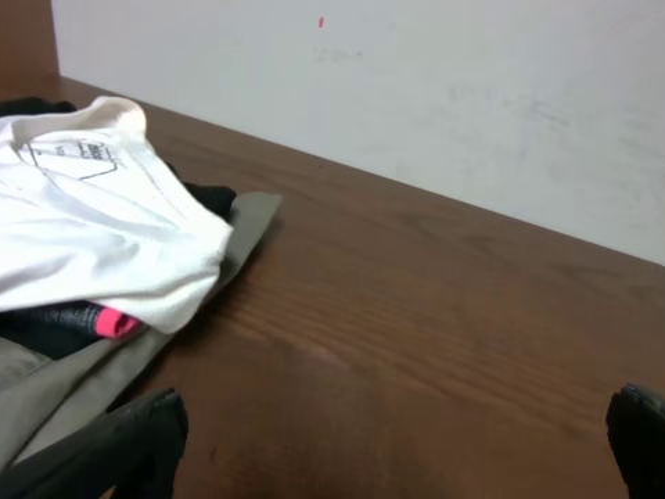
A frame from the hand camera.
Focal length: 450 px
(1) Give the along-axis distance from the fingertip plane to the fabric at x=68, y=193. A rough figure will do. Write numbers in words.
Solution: one hundred seventy millimetres
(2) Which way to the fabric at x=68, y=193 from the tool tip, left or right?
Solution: left
